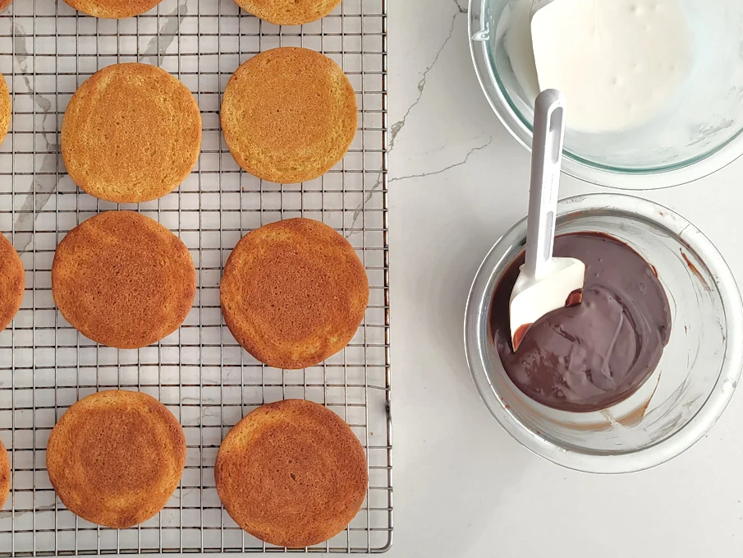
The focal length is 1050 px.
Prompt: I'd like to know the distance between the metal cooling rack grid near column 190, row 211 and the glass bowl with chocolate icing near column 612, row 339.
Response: The distance separating the metal cooling rack grid near column 190, row 211 and the glass bowl with chocolate icing near column 612, row 339 is roughly 27.1 cm.

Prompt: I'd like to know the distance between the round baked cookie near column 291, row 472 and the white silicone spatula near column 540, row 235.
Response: The distance separating the round baked cookie near column 291, row 472 and the white silicone spatula near column 540, row 235 is roughly 21.1 cm.

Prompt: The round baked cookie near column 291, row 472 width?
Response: The width across the round baked cookie near column 291, row 472 works out to 9.0 cm.

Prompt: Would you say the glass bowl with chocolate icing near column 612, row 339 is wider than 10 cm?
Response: Yes

